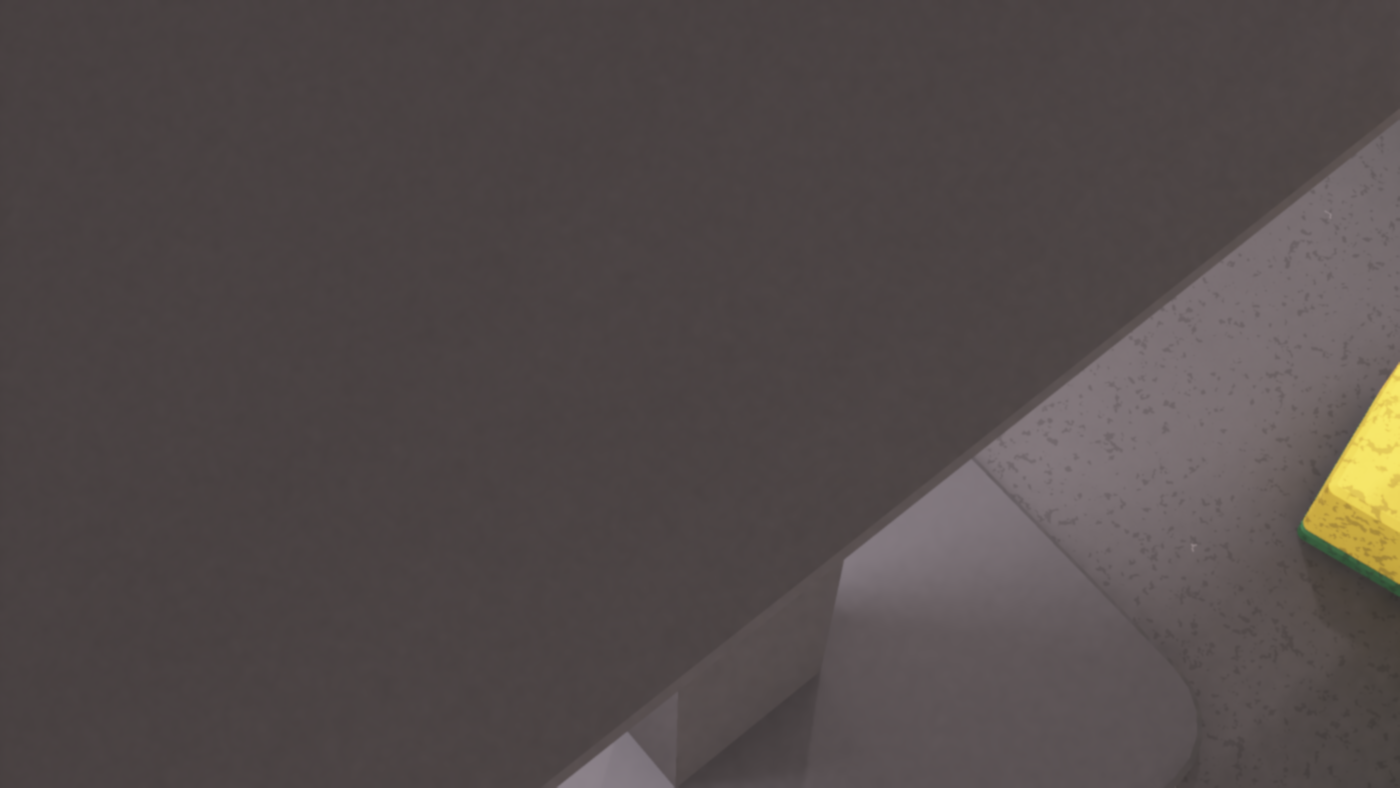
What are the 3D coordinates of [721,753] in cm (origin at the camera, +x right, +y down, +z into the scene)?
(0.6, 10.3, 60.6)

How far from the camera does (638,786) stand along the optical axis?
1.972 feet

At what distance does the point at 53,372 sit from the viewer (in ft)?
0.706

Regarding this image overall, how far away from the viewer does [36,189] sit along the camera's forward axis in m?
0.192

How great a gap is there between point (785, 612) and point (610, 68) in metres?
0.307

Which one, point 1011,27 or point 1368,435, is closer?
point 1011,27

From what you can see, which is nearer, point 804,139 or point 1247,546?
point 804,139

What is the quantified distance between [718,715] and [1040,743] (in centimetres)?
10.1

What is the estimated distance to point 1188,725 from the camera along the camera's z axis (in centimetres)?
61.2

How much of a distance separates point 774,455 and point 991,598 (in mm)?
244

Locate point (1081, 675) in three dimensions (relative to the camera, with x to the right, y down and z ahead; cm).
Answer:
(11.1, 8.2, 61.8)

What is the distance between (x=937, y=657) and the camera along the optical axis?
620mm

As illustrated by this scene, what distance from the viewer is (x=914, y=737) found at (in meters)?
0.609

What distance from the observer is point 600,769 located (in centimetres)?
60.3

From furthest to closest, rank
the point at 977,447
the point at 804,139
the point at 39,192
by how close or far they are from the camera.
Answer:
the point at 977,447 > the point at 804,139 > the point at 39,192

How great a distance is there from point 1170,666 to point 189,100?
18.64 inches

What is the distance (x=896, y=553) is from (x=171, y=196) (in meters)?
0.446

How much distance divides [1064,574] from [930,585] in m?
0.040

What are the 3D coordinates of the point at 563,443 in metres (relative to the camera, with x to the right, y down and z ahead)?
(-0.021, 0.008, 0.323)

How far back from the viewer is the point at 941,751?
0.607 m

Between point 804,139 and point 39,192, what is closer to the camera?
point 39,192

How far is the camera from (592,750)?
470mm

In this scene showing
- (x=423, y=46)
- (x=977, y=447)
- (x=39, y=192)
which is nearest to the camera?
(x=39, y=192)
